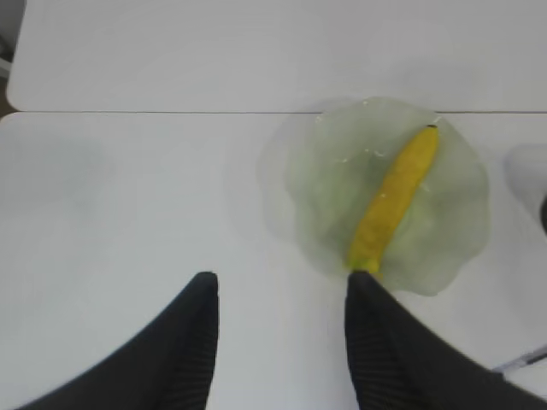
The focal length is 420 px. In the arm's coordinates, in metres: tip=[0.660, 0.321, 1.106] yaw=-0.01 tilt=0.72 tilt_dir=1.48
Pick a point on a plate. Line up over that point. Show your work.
Plate: at (325, 171)
Going straight down, the gripper lands at: (254, 335)
Error right in the picture ~ 0.076 m
Error up in the picture ~ 0.179 m
Picture right, in the arm's axes = (cos(yaw), sin(yaw)) = (cos(-0.01), sin(-0.01)) = (1.000, -0.010)
Picture up, in the arm's axes = (-sin(yaw), cos(yaw)) = (0.010, 1.000)
Move = error right * picture right + error up * picture up = 0.076 * (1.000, -0.010) + 0.179 * (0.010, 1.000) = (0.078, 0.178) m
Goal = tip + move = (0.660, 0.321) + (0.078, 0.178) = (0.738, 0.499) m
Distance to move = sqrt(0.078**2 + 0.178**2) = 0.194 m
Already lined up (within 0.02 m)? 0.194 >= 0.02, so no
